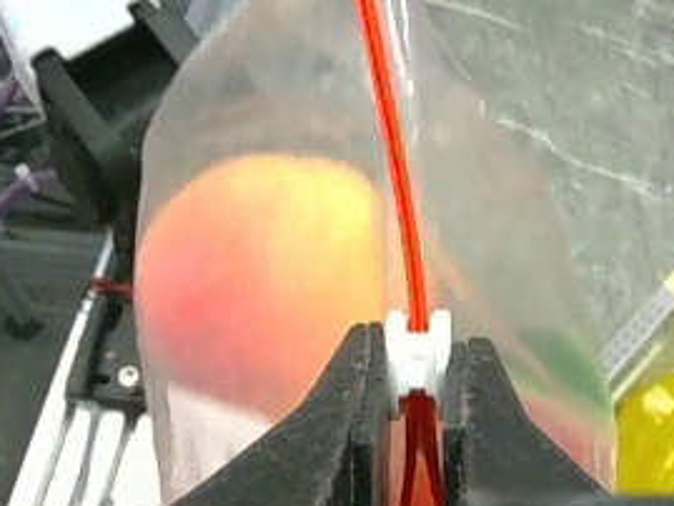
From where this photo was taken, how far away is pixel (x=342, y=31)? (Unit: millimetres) 176 mm
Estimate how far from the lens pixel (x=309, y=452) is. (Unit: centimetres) 10.3 cm
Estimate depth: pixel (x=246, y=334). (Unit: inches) 7.9 in
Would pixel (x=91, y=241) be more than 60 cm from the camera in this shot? yes
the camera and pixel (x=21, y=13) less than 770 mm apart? yes
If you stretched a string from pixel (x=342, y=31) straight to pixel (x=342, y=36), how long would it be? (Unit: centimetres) 0.1 cm
